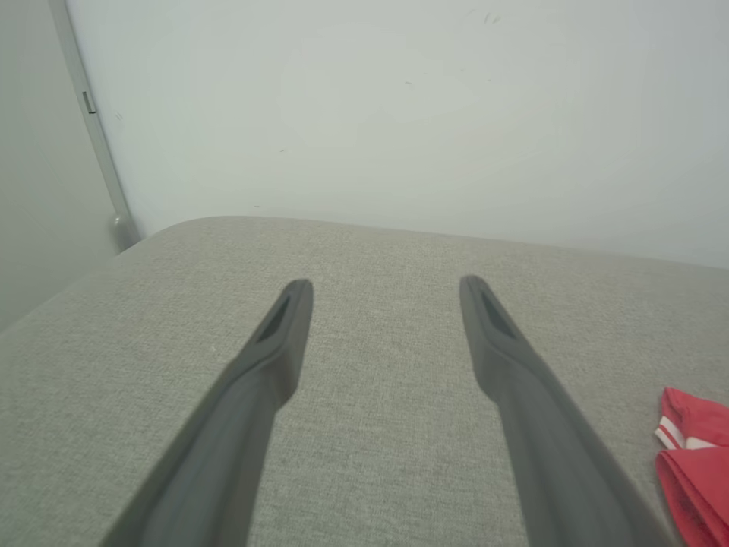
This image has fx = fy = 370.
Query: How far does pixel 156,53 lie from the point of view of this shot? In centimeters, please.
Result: 61.7cm
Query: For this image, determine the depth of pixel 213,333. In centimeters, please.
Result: 30.2cm
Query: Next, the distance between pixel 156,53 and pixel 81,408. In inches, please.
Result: 23.6in
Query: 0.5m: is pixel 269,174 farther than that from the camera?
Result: yes
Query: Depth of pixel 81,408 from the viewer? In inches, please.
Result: 9.7in
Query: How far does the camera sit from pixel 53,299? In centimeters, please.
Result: 36.1cm
